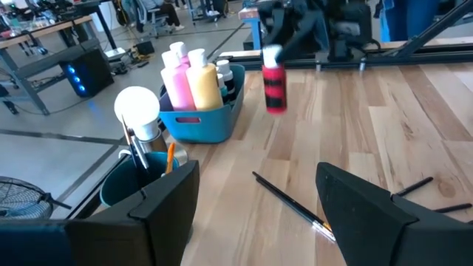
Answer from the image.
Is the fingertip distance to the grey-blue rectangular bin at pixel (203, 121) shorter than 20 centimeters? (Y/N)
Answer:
N
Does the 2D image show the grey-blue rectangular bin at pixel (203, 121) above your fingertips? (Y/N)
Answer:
Y
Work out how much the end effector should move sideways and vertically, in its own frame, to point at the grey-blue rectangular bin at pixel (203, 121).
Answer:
7.0 centimeters to the left; 6.4 centimeters down
